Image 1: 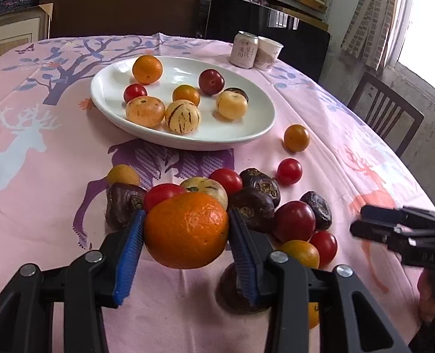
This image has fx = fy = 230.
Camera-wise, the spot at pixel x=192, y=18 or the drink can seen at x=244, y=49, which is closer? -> the drink can seen at x=244, y=49
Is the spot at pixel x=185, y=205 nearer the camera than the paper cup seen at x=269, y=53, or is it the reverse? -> the spot at pixel x=185, y=205
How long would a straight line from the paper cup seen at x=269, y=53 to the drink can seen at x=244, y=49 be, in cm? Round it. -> 7cm
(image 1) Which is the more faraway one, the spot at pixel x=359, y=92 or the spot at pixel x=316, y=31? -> the spot at pixel x=316, y=31
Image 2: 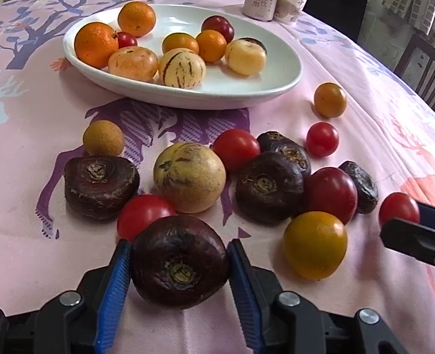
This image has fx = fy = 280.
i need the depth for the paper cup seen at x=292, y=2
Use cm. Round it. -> 47cm
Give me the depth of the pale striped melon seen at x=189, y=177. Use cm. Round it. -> 14cm
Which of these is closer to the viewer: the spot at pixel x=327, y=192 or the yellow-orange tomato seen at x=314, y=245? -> the yellow-orange tomato seen at x=314, y=245
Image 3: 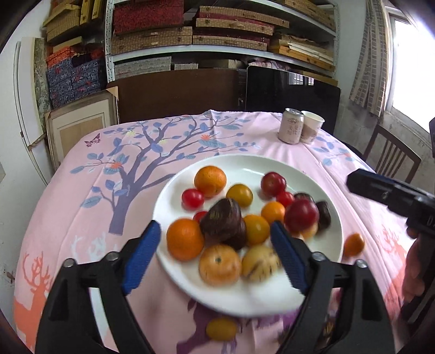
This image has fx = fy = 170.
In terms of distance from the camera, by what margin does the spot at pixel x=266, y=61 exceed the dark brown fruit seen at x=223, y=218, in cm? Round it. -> 86cm
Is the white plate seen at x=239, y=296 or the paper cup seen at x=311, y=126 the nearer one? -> the white plate
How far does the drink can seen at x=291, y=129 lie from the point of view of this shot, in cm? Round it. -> 40cm
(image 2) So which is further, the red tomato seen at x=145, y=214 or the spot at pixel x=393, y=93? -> the spot at pixel x=393, y=93
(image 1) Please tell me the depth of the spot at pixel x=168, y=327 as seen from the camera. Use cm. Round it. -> 12cm
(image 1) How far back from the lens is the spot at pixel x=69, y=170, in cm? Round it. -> 18cm
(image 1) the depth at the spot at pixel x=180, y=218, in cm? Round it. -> 10cm
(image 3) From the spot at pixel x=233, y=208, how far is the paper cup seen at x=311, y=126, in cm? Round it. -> 39cm
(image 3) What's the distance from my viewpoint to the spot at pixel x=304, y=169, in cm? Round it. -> 34cm
